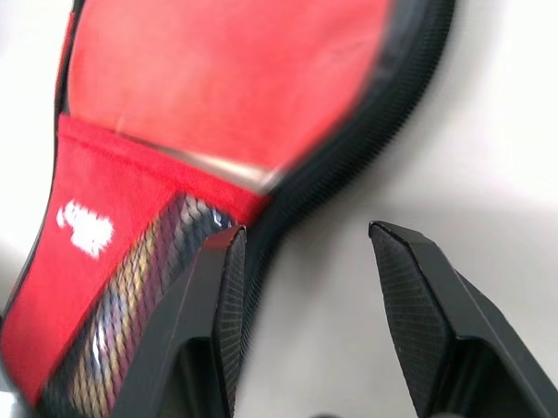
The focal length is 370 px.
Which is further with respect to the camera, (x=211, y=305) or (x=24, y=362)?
(x=24, y=362)

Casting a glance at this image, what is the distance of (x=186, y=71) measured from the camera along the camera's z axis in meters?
0.133

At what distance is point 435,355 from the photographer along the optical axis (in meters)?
0.066

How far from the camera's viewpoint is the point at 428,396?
2.69 inches

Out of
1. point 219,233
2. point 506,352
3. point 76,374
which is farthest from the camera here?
point 76,374

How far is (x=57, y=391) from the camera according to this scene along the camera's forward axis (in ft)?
0.415

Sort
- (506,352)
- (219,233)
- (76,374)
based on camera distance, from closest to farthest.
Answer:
(506,352) → (219,233) → (76,374)

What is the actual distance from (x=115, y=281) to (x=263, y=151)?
68mm

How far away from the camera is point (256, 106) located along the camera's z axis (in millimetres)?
121

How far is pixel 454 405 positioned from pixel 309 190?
0.074 metres

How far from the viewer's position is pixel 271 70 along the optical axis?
0.126 metres

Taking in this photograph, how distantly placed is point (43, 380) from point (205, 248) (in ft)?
0.339

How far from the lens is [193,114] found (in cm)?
12.6

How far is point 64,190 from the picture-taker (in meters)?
0.143

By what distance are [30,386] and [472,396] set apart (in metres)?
0.149

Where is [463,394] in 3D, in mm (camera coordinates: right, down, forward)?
(32, 32, 64)

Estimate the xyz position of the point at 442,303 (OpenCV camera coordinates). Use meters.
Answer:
(0.029, 0.017, 0.065)

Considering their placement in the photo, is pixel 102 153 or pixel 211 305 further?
pixel 102 153

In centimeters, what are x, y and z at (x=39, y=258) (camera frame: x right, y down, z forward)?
(-9.7, 2.0, 14.3)

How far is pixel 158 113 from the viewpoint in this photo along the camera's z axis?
13.2 centimetres

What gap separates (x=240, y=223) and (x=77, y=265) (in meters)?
0.070

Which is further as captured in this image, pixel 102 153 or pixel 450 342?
pixel 102 153

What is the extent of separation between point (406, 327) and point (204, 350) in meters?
0.044
